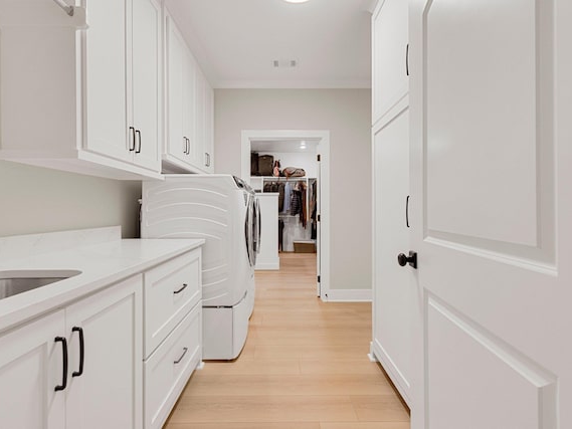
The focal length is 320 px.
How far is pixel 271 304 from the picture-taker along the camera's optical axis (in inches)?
140

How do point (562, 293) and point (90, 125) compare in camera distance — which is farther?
point (90, 125)

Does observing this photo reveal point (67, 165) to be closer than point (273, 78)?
Yes

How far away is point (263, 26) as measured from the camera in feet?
8.58

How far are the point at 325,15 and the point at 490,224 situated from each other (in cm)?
238

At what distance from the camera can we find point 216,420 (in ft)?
5.28

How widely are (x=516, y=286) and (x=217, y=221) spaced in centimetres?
185

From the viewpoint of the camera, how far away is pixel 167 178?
2206 millimetres

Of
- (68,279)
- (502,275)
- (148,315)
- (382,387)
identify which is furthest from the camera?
(382,387)

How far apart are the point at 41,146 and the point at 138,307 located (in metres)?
0.74

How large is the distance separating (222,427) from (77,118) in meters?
1.53

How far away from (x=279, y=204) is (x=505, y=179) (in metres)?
6.67

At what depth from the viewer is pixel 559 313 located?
0.49 m

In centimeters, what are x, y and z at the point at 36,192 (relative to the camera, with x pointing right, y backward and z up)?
(-115, -148, 10)

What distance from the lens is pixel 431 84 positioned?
3.13 ft

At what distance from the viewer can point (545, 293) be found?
1.71 feet

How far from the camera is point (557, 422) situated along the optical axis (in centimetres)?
51

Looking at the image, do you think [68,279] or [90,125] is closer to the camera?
[68,279]

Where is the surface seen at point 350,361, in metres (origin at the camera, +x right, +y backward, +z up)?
(0.45, -2.24, -1.02)

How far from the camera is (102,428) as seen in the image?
38.7 inches

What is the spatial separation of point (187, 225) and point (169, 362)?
0.90 m

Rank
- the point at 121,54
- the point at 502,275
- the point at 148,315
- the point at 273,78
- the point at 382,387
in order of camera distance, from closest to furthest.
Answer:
the point at 502,275, the point at 148,315, the point at 121,54, the point at 382,387, the point at 273,78

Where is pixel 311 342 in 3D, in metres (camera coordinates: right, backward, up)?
(0.20, -2.56, -1.01)
